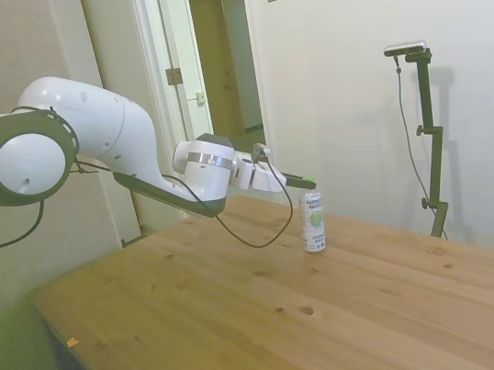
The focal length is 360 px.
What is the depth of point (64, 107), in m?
0.497
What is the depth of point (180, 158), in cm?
81.4
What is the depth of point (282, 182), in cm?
82.6
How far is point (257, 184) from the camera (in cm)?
82.1
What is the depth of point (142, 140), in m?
0.593
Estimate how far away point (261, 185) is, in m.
0.820
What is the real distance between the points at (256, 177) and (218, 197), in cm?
10.5
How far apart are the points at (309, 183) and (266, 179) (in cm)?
15.0
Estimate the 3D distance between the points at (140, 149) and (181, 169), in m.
0.245
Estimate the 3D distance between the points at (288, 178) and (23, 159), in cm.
58.1
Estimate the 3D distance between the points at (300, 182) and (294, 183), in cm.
1.8
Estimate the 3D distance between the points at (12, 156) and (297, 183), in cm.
61.3
